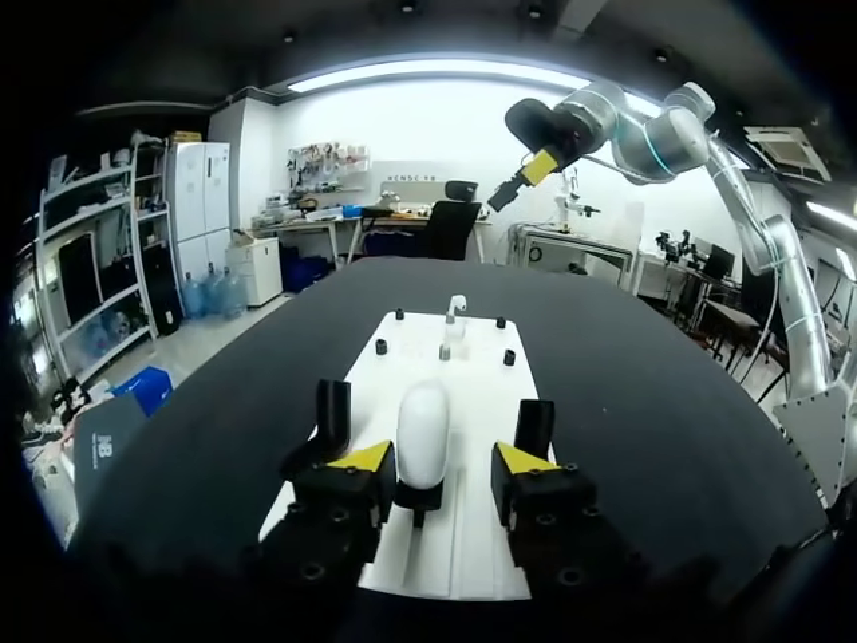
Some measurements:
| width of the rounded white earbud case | 2.3 centimeters |
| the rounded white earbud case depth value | 11.3 centimeters |
